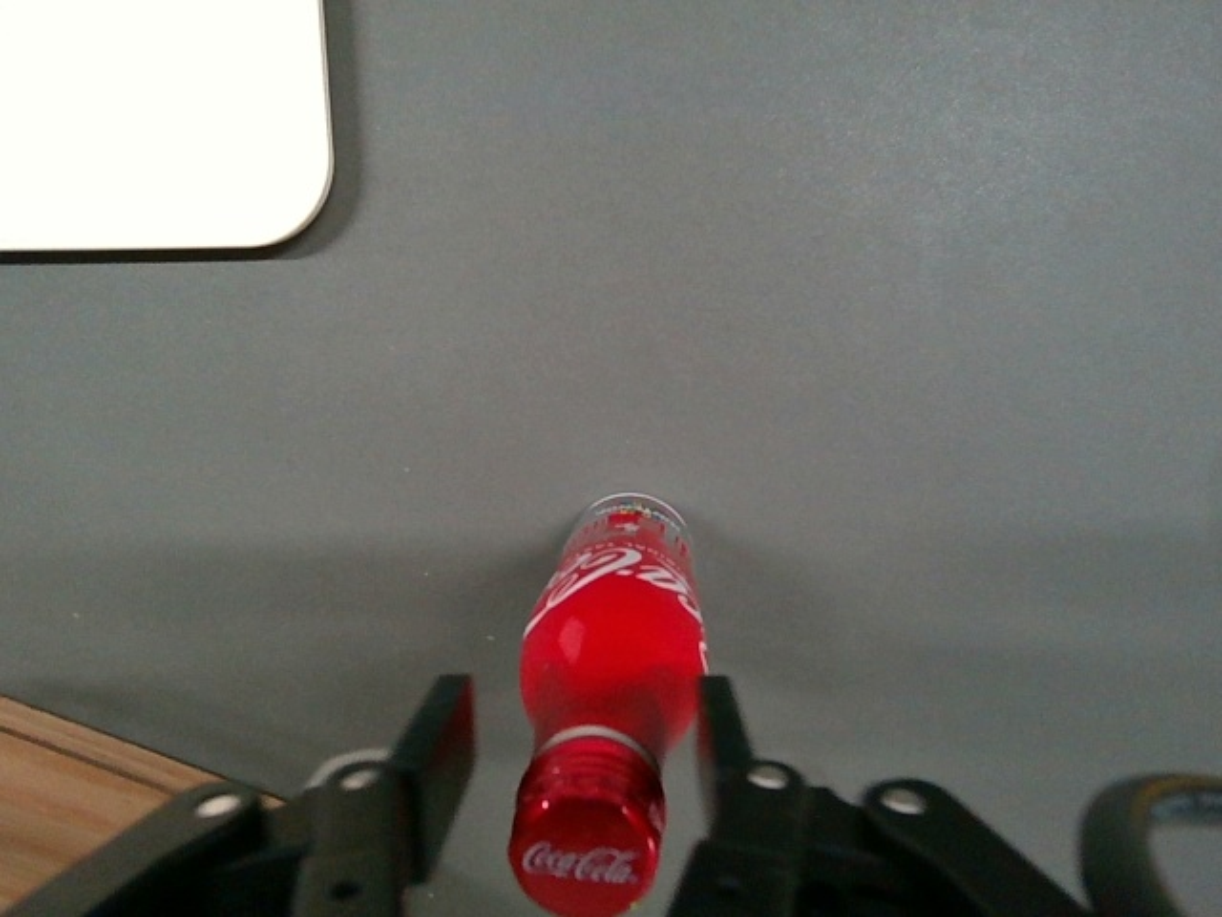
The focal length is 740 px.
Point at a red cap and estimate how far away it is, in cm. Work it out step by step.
Pixel: (592, 807)
Edge pixels: (516, 816), (659, 839)
Size in pixels = sqrt((659 - 516)**2 + (839 - 816)**2) = 145 px
Real size ~ 2.5 cm
Distance from the camera = focal length * real size / size in pixels = 740 * 2.5 / 145 = 12.8 cm
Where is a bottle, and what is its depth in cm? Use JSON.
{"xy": [613, 640], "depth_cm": 17.6}
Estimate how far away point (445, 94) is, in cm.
28.2
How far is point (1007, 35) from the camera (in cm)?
27.4
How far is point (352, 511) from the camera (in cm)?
31.0
